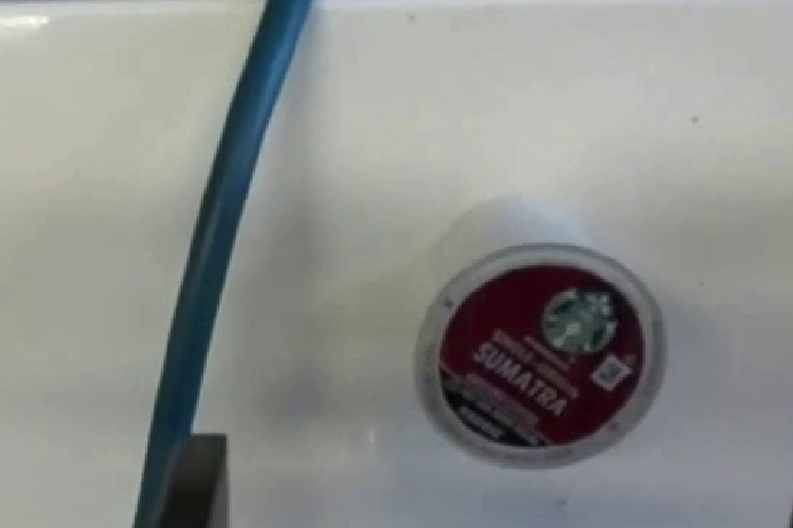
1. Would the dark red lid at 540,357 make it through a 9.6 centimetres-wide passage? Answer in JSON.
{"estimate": true}
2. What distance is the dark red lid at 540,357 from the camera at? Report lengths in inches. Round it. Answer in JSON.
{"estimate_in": 8}
